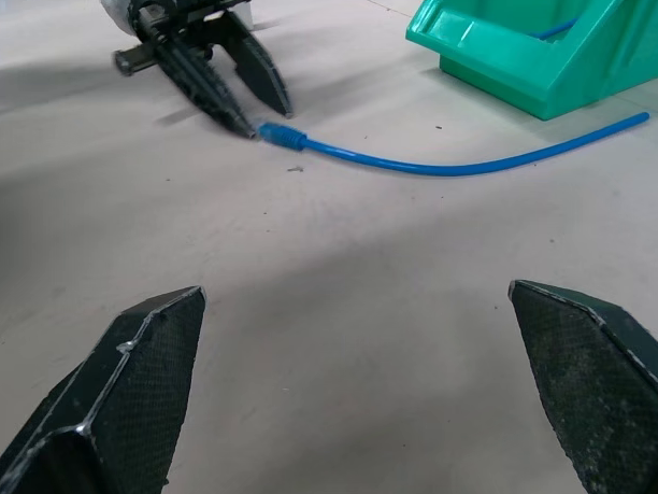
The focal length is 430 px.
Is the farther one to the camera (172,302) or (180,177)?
(180,177)

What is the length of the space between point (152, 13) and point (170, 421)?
0.227 m

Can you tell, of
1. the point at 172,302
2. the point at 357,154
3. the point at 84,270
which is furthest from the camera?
the point at 357,154

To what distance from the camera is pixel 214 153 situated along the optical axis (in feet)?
0.724

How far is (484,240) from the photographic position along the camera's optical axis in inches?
6.36

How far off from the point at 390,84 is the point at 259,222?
0.146 metres

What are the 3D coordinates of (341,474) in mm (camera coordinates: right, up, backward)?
(3, -55, -102)

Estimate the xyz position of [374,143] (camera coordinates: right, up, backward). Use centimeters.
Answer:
(2.3, 5.3, -21.9)

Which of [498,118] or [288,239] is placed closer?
[288,239]

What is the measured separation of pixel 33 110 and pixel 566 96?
32.1 centimetres

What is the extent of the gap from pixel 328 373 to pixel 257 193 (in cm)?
9.9

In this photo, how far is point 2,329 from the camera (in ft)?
0.469

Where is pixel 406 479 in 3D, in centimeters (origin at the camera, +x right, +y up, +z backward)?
(1.8, -5.5, -10.0)

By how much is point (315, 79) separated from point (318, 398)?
22.3 cm

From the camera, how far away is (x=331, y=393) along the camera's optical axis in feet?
0.390

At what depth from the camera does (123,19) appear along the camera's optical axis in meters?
0.235

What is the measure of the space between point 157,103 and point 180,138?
54 mm

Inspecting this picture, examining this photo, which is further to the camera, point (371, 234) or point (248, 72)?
point (248, 72)

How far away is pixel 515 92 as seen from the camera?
0.760ft

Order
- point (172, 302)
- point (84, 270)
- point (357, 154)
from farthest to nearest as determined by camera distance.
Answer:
point (357, 154) > point (84, 270) > point (172, 302)

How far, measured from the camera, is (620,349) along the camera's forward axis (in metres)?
0.067

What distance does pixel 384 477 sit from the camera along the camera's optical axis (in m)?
0.101

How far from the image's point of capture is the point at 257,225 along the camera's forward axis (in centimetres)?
17.8
